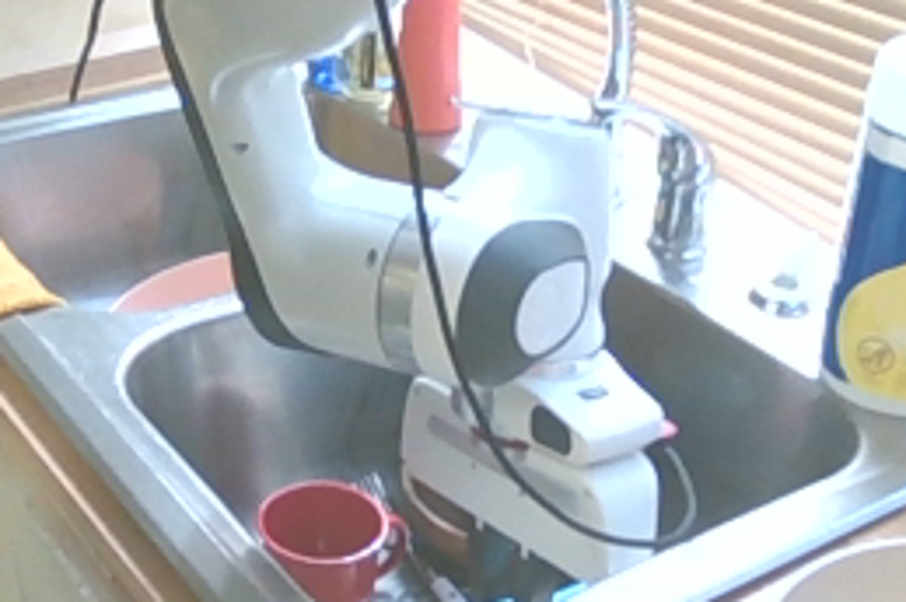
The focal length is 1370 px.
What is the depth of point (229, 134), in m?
0.641
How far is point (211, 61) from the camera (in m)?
0.580
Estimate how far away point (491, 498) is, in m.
0.842
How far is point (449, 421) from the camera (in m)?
0.862
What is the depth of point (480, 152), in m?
0.707
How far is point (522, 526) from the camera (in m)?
0.823
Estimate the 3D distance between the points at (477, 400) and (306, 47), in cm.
29.0
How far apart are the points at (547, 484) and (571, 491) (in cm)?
2.1
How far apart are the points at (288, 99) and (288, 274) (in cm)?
8.9
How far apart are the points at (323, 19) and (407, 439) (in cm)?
41.1
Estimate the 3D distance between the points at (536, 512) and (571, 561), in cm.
3.7
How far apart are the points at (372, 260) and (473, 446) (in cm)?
19.8
